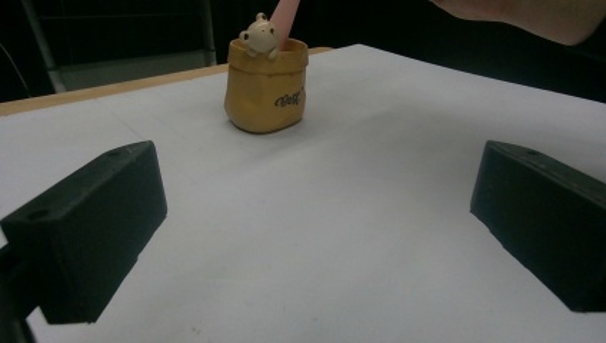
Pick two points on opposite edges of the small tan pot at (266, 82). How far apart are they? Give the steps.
Actual span ≈ 7.2 cm
Edges: (227, 82), (303, 88)
Span in the image = √((303 − 227)² + (88 − 82)²) = 76 px
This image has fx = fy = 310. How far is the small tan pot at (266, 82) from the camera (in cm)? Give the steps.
Depth = focal length × actual span ÷ span in the image = 310 × 7.2 ÷ 76 = 29.4 cm
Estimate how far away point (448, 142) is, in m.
0.319
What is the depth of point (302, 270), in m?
0.173
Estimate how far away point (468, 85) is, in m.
0.482
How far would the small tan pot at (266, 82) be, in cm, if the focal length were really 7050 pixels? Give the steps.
Depth = focal length × actual span ÷ span in the image = 7050 × 7.2 ÷ 76 = 667.9 cm
